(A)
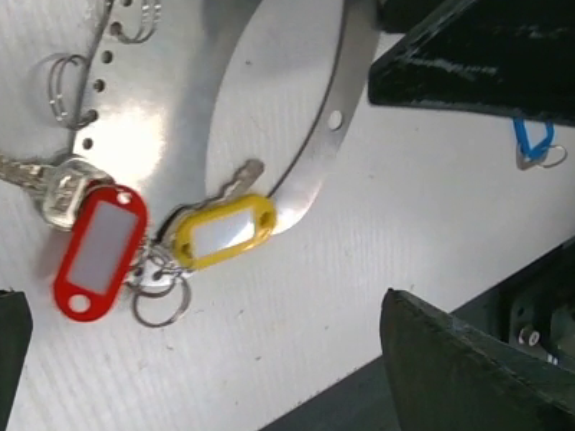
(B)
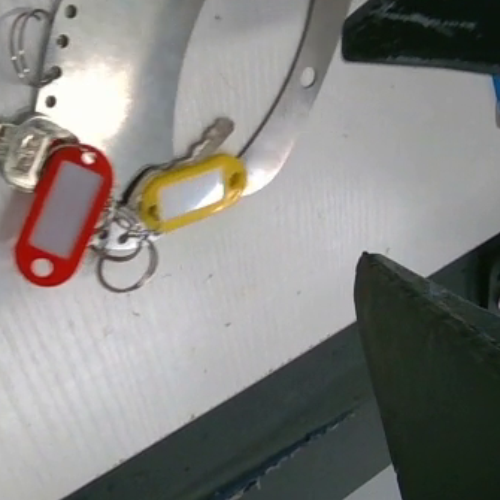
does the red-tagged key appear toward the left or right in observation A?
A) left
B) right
A

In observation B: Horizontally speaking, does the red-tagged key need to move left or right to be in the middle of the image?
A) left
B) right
B

